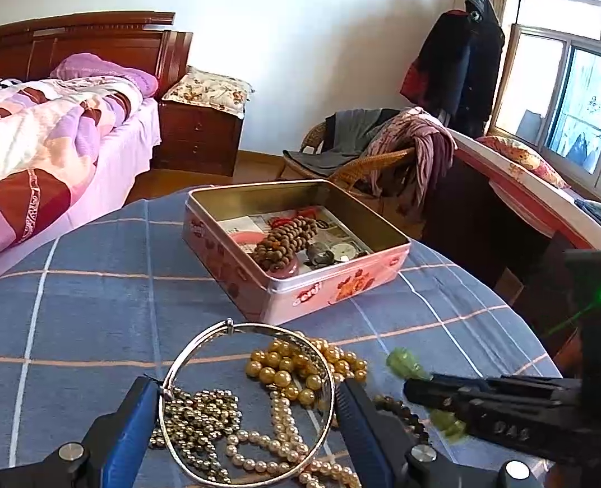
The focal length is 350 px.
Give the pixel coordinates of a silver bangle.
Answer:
[186, 460]

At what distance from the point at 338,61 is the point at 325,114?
44.4cm

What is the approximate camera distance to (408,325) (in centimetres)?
31.9

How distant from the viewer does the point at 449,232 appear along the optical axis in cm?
165.3

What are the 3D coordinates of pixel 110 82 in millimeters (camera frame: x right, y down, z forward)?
(-921, -878, 1439)

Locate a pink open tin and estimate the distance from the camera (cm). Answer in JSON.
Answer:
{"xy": [332, 295], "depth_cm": 30.3}

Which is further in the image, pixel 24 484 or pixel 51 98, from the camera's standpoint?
pixel 51 98

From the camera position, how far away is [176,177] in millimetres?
2027

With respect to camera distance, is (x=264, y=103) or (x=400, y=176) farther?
(x=264, y=103)

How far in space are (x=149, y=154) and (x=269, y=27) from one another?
1.305 m

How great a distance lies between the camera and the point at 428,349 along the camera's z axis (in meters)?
0.296

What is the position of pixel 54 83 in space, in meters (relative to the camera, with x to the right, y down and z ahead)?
(-1.238, -0.926, 1.347)

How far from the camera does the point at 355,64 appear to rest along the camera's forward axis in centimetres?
238.1

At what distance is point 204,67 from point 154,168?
0.821m

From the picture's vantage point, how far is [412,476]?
0.064 meters

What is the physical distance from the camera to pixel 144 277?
10.47 inches

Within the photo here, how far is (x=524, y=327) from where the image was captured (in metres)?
0.371

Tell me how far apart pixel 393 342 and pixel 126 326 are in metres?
0.223

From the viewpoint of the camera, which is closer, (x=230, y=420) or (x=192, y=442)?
(x=192, y=442)
